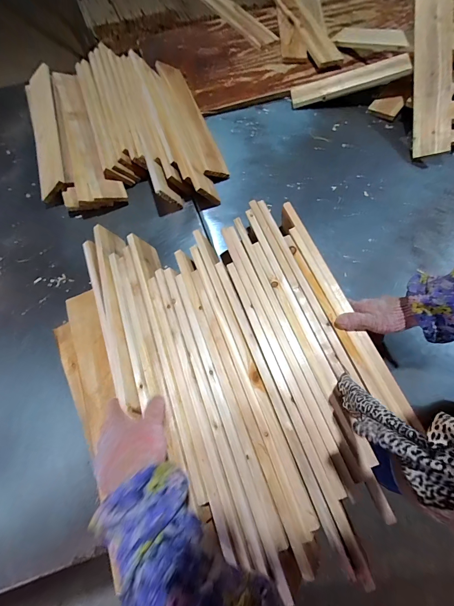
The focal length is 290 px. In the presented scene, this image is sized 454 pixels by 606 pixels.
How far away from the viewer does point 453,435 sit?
0.223 m

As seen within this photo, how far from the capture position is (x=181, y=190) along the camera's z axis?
2.270ft

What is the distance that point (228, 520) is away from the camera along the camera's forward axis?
15.18 inches

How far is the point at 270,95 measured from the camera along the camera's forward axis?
0.877 meters

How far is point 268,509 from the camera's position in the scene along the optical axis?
0.391 m

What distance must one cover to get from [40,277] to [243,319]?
47.8cm

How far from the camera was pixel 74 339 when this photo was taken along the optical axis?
53.8 cm

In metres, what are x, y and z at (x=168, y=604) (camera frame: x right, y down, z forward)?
(-0.048, 0.250, 0.235)

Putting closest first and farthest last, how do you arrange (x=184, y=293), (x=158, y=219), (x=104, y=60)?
(x=184, y=293) < (x=158, y=219) < (x=104, y=60)

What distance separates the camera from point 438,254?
0.633m

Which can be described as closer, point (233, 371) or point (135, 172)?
point (233, 371)

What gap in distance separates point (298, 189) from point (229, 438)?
598mm

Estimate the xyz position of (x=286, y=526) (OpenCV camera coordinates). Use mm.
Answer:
(80, 300, 380)

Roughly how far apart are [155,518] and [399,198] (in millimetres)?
798

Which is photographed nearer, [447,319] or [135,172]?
[447,319]

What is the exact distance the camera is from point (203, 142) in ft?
2.439

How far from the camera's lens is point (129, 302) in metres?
0.524

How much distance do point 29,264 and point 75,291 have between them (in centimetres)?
13.9

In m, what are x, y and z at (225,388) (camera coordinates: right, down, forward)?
(-0.003, 0.136, 0.455)

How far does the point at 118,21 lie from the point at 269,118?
1724mm

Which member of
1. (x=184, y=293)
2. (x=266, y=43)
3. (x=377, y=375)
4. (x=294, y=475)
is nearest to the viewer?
(x=294, y=475)

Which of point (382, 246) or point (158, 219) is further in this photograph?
point (158, 219)

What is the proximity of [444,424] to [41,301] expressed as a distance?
70.1 centimetres
